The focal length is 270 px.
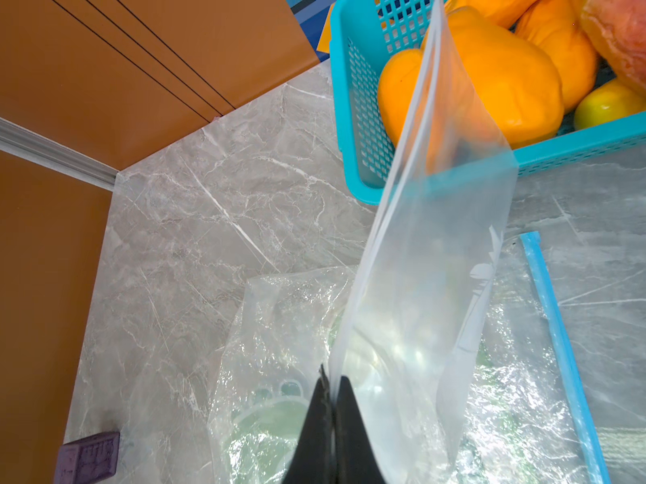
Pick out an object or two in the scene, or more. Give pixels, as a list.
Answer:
- clear zip-top bag (427, 259)

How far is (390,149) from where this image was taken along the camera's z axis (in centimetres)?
32.5

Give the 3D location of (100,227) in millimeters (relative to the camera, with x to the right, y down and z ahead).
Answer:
(-542, -33, 685)

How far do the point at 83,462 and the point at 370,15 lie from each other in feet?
2.30

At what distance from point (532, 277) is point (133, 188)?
2.498 ft

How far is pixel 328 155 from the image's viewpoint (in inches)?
15.76

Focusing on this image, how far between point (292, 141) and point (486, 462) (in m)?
0.44

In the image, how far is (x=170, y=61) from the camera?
468mm

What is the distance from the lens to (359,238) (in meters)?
0.34

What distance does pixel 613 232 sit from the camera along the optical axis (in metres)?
0.23

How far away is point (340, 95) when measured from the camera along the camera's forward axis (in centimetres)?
27.7

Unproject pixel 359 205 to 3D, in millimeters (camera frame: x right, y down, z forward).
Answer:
(49, -46, 356)

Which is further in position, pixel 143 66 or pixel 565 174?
pixel 143 66

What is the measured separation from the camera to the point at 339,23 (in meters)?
0.30

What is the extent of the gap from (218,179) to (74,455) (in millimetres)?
441

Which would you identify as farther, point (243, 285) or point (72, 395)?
point (72, 395)

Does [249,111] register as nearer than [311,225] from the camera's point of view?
No

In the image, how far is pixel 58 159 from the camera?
0.63 metres
